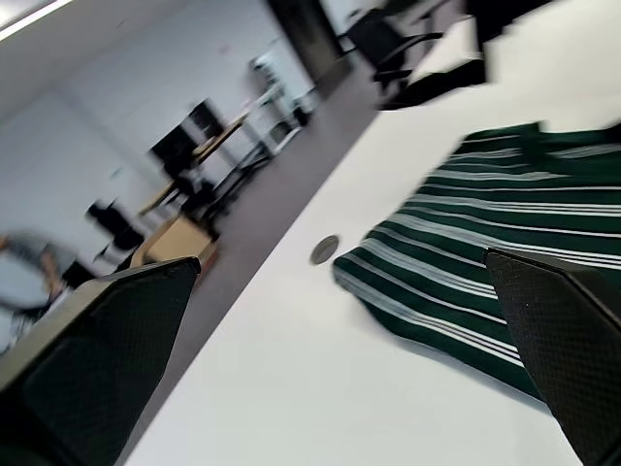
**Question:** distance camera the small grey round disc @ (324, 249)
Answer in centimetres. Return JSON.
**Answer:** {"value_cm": 42.4}

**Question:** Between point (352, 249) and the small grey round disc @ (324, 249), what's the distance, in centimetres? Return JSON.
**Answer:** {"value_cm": 6.5}

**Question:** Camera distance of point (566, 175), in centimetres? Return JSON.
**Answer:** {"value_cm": 27.9}

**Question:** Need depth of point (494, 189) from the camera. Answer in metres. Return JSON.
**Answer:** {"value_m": 0.316}

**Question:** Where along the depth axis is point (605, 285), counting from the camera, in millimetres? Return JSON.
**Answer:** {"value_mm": 61}

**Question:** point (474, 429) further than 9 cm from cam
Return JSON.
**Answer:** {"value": true}

